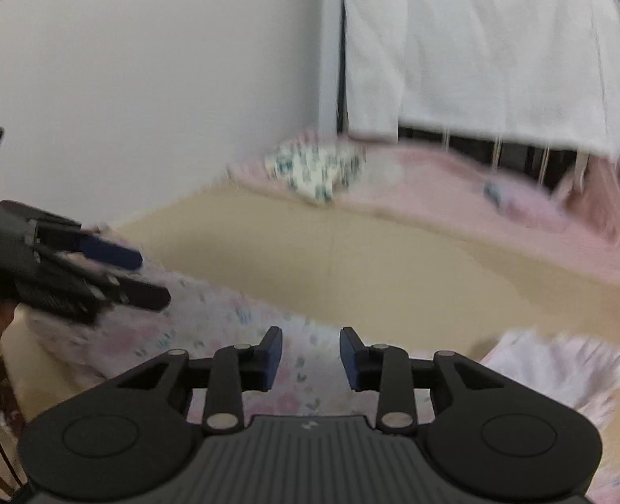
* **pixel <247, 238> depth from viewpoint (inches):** 15
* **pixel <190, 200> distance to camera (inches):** 20
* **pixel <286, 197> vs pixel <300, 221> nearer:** pixel <300, 221>
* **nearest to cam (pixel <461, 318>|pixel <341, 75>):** pixel <461, 318>
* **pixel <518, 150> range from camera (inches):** 22
